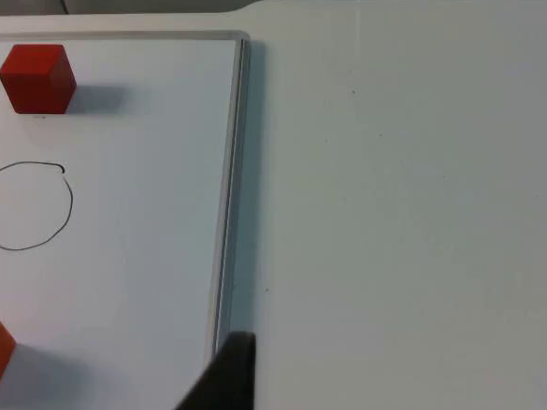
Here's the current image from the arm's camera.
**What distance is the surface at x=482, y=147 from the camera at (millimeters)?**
537mm

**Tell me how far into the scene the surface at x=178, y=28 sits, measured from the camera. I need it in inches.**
27.0in

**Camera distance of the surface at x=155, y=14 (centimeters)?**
70.7cm

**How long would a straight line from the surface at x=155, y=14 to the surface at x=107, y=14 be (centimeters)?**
6.0cm

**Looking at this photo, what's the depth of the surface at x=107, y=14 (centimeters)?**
71.0cm

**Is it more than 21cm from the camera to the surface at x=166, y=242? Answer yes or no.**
yes

